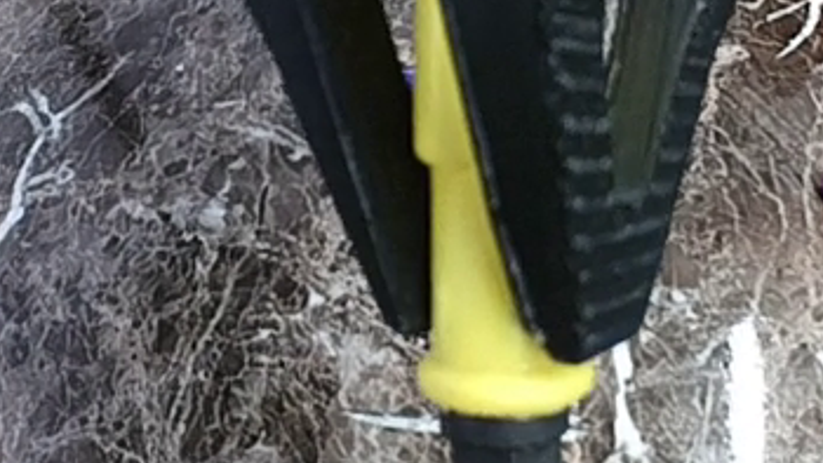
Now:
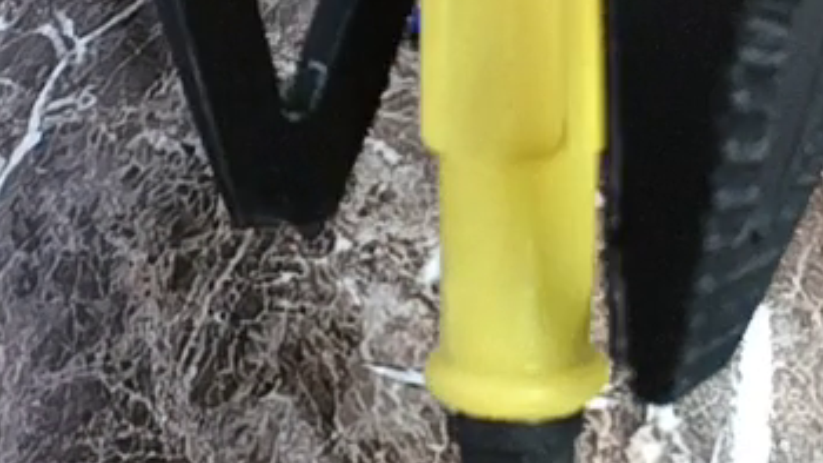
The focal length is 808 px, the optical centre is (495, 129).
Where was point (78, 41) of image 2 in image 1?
[54, 117]
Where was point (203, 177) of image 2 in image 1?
[180, 242]
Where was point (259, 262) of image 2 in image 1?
[237, 320]
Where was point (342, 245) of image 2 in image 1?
[315, 300]
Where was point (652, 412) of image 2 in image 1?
[620, 439]
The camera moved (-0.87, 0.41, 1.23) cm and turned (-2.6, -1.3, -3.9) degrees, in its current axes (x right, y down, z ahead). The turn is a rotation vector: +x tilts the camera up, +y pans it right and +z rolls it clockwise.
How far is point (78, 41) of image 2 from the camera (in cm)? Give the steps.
Match in image 1: (54, 117)
Lens distortion: too large to triangulate
Estimated depth ≈ 29.3 cm
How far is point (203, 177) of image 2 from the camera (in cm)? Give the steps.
Match in image 1: (180, 242)
Lens distortion: too large to triangulate
Estimated depth ≈ 26.1 cm
